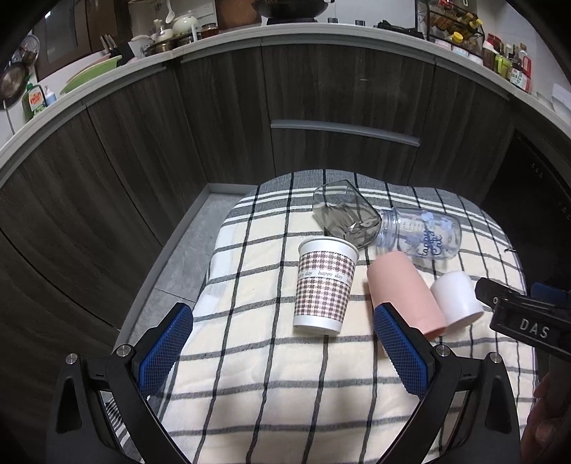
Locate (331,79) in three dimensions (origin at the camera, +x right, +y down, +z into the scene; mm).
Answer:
(162, -548, 575)

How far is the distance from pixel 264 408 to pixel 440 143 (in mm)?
939

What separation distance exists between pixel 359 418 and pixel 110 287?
0.777 m

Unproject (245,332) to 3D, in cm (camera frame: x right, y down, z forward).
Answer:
(-4.4, 10.4, 23.7)

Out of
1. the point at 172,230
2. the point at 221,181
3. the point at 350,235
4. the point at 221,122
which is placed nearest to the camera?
the point at 350,235

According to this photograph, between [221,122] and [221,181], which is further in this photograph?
[221,181]

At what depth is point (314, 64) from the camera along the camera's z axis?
54.3cm

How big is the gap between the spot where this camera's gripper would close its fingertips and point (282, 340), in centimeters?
12.4

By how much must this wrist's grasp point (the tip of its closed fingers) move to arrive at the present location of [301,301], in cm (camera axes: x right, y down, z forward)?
(1.9, 2.3, 8.1)

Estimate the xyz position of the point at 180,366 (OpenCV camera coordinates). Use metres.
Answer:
(-0.122, 0.147, 0.209)

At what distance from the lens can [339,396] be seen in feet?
0.603

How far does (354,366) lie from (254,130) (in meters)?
0.865

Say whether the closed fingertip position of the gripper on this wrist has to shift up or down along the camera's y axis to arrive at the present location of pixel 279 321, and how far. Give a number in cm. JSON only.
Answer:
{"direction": "down", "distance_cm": 5.7}

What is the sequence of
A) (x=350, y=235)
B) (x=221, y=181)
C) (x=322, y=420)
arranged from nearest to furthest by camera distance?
1. (x=322, y=420)
2. (x=350, y=235)
3. (x=221, y=181)

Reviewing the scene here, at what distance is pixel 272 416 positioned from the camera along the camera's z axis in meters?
0.174

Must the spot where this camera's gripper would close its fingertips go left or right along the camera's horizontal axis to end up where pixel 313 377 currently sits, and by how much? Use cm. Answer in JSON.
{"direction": "right", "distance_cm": 3.2}

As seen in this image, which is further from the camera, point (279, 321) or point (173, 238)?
point (173, 238)

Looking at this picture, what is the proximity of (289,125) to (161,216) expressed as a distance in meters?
0.625

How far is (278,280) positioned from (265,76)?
2.360 ft

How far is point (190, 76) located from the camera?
0.631 meters

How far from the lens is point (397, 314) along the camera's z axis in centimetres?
9.0

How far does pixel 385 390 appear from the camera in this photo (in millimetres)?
180

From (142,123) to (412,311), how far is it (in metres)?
0.880

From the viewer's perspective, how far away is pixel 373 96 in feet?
1.907

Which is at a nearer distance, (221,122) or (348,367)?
(348,367)

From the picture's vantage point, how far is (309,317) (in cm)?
19.7

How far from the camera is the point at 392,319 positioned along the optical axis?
0.088 meters
